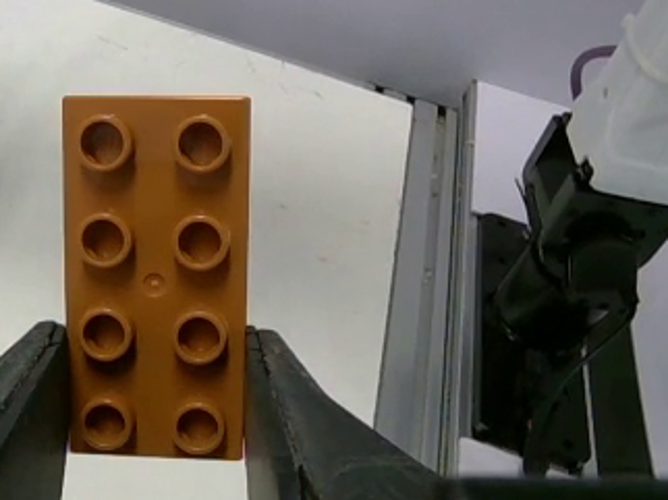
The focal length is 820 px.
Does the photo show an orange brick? yes
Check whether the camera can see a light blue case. no
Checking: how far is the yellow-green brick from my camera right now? can't see any yellow-green brick
